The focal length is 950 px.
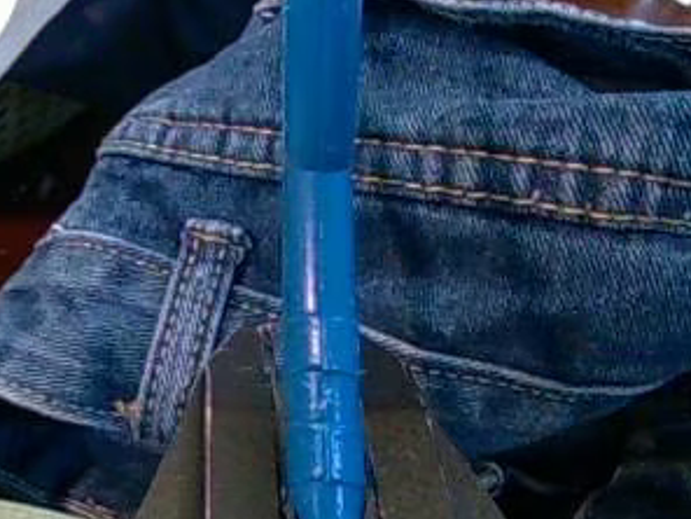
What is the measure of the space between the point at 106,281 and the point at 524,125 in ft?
0.29

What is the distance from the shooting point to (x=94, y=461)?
205mm

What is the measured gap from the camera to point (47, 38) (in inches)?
10.43

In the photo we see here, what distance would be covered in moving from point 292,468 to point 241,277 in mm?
119

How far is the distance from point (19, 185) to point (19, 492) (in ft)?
0.52

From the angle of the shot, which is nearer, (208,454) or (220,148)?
(208,454)

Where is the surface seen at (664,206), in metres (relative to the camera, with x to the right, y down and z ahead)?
(0.054, -0.009, 0.170)

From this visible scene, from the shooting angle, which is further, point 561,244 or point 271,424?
point 561,244

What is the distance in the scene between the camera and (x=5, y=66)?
0.25m

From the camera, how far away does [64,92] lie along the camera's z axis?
0.919ft

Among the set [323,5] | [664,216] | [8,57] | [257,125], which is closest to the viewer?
[323,5]

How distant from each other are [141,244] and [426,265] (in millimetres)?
61

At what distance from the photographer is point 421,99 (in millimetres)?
182

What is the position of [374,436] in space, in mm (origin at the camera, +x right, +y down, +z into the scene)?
(2, 15, 84)

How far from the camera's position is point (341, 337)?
74mm

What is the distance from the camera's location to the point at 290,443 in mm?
75

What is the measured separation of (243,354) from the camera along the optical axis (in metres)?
0.09

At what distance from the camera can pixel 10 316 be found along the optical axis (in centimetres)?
19.8

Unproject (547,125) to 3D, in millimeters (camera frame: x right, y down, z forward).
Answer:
(35, -24, 173)

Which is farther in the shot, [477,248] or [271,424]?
[477,248]

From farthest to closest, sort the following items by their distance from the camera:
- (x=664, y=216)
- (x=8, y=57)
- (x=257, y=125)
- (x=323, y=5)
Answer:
(x=8, y=57) > (x=257, y=125) > (x=664, y=216) > (x=323, y=5)
